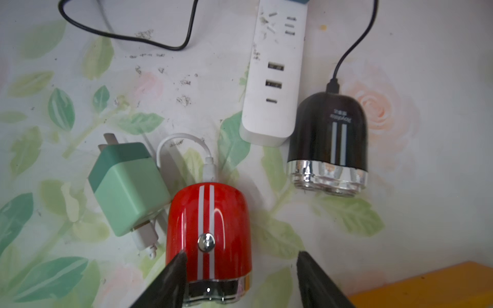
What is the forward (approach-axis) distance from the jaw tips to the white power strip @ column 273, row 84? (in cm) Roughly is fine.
8 cm.
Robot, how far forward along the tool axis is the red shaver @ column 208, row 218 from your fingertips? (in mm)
13 mm.
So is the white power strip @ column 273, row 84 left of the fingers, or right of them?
Right.
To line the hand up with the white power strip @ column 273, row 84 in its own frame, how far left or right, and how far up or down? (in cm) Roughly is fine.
2 cm right, then 8 cm up.
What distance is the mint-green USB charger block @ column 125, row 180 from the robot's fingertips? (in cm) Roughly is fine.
8 cm.
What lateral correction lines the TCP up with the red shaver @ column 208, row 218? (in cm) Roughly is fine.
2 cm left.
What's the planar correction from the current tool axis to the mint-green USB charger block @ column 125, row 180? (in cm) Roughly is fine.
7 cm left, then 3 cm up.
